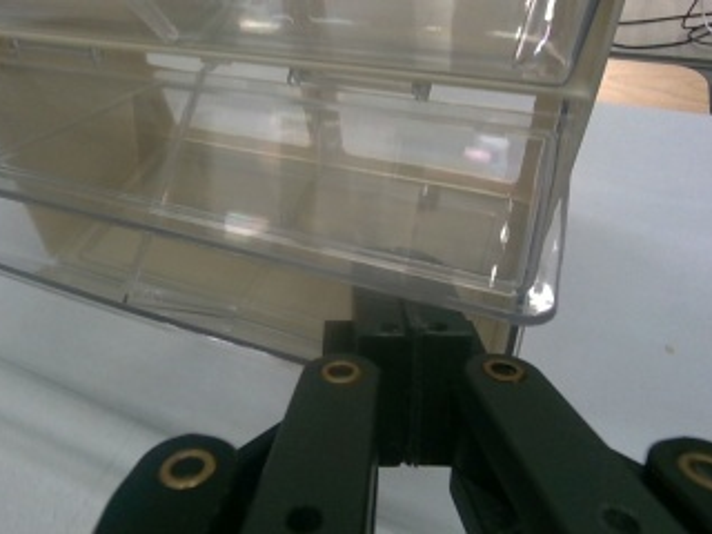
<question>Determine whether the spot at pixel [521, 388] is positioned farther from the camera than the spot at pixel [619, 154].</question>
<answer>no</answer>
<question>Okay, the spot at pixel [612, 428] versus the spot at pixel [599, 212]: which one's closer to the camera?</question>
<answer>the spot at pixel [612, 428]</answer>
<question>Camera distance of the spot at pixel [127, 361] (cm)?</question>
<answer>24.0 cm</answer>
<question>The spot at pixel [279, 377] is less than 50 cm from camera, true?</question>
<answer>yes</answer>
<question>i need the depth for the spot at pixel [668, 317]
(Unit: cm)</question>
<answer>23.0 cm</answer>
